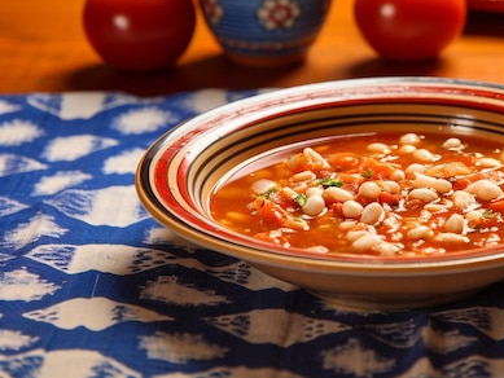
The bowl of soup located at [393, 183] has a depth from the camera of 35.3in.
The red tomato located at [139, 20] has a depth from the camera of 43.9in.
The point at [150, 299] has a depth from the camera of 34.0in.
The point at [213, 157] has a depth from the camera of 35.9in.
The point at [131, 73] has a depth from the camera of 44.8in.
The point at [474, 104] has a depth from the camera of 37.7in.
